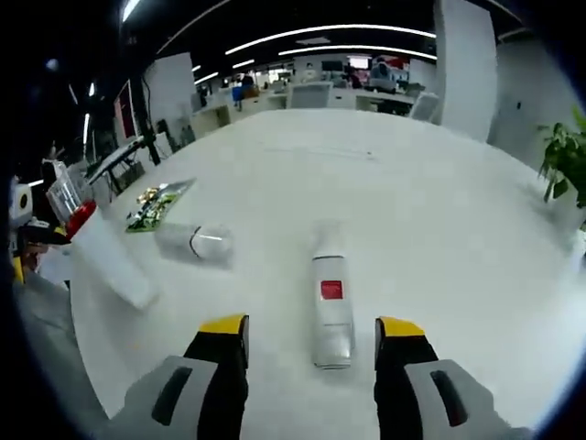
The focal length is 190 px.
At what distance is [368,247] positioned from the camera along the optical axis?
0.634 ft

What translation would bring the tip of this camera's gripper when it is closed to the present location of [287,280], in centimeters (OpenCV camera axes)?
(-2.7, -0.8, 4.5)

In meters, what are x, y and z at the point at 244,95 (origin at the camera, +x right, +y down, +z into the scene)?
(-0.914, -2.022, 2.317)

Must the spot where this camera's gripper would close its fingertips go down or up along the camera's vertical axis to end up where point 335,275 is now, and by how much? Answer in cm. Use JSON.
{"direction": "up", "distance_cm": 2.1}

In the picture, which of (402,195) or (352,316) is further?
(402,195)

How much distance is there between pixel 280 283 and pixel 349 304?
0.072 metres

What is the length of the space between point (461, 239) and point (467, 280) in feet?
0.200

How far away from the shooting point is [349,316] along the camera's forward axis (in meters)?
0.115

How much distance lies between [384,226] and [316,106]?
178.7 cm

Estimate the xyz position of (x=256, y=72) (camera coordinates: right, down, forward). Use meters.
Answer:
(-1.346, -4.347, 3.947)

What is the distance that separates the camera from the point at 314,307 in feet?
0.410

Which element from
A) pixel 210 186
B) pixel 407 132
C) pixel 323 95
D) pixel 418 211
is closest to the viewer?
pixel 418 211

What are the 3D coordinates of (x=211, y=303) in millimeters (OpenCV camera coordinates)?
(-88, 70, 158)

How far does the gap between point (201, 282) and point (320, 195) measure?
0.616ft

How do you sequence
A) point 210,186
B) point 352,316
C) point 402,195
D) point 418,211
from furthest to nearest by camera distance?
point 210,186, point 402,195, point 418,211, point 352,316

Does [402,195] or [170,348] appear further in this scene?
[402,195]

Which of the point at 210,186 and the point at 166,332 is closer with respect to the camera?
the point at 166,332

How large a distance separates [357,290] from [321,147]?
0.344 m

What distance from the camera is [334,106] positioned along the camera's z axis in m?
1.826

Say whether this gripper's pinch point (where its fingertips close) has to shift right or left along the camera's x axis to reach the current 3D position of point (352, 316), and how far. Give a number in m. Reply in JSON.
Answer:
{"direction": "right", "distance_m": 0.020}

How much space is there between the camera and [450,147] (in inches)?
16.94

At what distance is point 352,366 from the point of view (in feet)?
0.369

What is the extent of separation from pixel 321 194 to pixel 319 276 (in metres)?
0.153

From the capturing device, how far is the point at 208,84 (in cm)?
370.6

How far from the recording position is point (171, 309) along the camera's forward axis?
5.96 inches

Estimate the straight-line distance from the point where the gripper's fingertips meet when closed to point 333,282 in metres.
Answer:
0.020

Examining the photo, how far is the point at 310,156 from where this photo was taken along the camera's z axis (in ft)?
1.223
